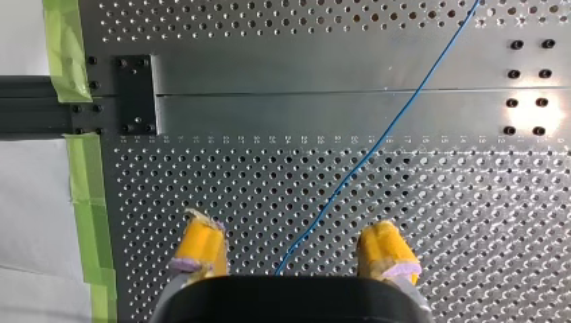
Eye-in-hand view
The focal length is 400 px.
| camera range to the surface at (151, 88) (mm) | 507 |
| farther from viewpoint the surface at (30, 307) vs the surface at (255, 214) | surface at (30, 307) |
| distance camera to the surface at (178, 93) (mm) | 507 |
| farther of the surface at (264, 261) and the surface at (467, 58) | surface at (264, 261) |
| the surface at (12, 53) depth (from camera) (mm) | 531 |
